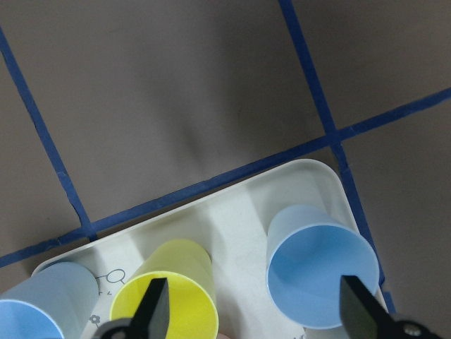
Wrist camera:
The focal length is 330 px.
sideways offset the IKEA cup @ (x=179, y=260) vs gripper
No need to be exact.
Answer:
left by 5 cm
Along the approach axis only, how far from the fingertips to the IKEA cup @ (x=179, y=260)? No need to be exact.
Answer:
approx. 8 cm
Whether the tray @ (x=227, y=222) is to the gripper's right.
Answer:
nope
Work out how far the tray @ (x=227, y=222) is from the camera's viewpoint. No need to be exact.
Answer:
approx. 30 cm
